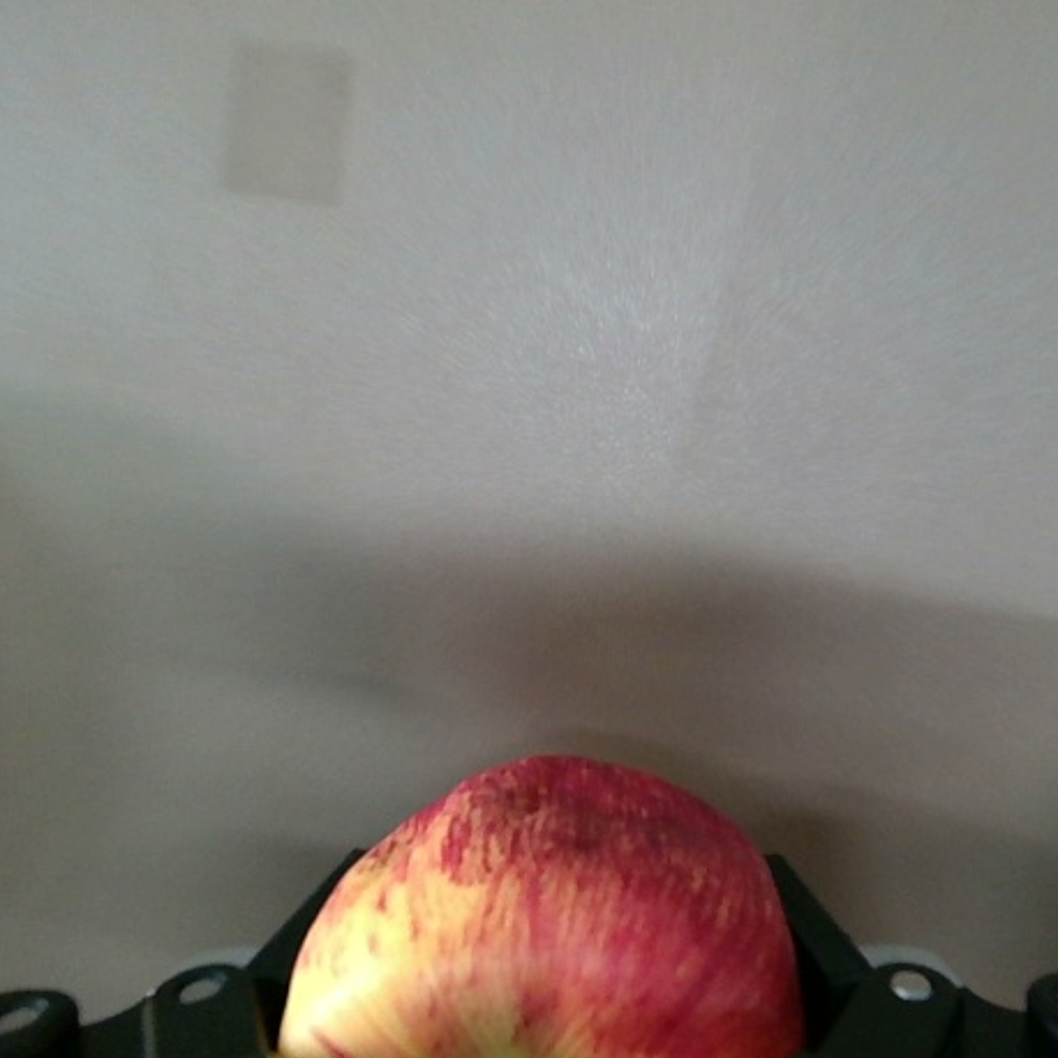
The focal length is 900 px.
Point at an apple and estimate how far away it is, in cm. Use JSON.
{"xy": [567, 927], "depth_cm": 10.4}
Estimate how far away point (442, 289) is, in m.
0.180
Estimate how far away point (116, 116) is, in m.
0.177
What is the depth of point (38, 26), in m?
0.176
